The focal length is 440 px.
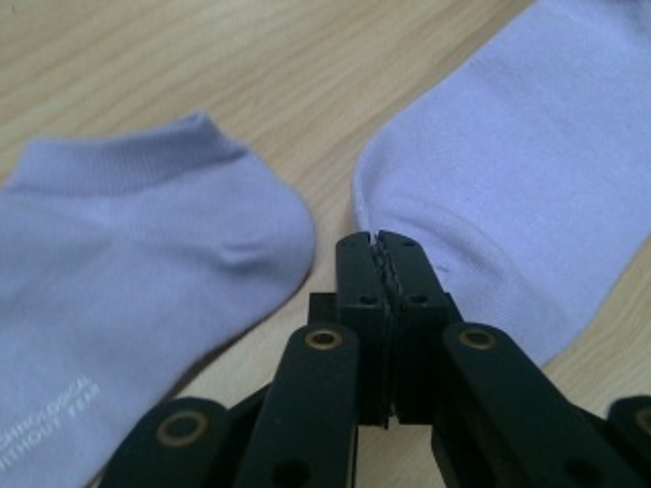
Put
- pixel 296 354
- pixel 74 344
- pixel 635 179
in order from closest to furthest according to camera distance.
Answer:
pixel 296 354
pixel 74 344
pixel 635 179

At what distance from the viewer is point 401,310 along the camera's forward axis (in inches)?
3.01

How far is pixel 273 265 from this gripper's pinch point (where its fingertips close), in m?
0.03

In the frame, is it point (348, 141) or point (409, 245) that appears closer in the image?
point (409, 245)

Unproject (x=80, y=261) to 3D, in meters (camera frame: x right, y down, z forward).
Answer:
(-0.070, 0.005, 0.125)

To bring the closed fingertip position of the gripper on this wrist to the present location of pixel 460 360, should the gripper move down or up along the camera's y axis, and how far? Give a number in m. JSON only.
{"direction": "down", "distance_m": 0.022}

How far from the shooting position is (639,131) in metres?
0.15

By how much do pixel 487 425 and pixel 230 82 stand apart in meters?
0.14

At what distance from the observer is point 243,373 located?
4.95 inches

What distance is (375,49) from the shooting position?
169mm

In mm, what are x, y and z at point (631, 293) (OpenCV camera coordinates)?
(98, 16, 140)

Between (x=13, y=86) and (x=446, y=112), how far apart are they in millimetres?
151

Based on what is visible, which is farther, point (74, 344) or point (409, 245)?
point (74, 344)

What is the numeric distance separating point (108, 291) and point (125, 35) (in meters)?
0.10

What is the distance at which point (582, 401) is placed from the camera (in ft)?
0.42

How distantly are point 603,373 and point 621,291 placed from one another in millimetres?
27

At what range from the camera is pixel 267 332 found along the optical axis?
0.13m

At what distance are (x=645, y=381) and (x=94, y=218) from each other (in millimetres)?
172

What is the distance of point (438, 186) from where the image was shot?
137mm

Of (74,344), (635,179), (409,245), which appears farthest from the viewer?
(635,179)

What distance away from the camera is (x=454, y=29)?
0.17 m

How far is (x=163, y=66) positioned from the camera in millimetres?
160

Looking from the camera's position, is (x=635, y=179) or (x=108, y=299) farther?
(x=635, y=179)

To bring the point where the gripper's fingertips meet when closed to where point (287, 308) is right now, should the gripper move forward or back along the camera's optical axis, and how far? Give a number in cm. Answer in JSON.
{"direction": "forward", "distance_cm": 2.5}

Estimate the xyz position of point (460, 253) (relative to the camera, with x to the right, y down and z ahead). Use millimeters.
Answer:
(39, 3, 126)

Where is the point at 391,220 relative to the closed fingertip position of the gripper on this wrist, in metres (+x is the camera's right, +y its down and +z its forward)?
(0.014, -0.002, 0.020)

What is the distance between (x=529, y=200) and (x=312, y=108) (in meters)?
0.08
